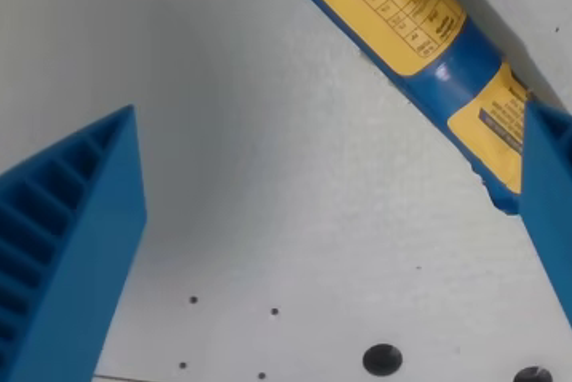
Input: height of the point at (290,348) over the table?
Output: It's 0.0 centimeters up.
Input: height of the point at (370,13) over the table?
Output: It's 2.7 centimeters up.
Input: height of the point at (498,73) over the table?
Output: Its height is 2.4 centimeters.
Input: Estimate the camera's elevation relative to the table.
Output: It's 34.4 centimeters up.
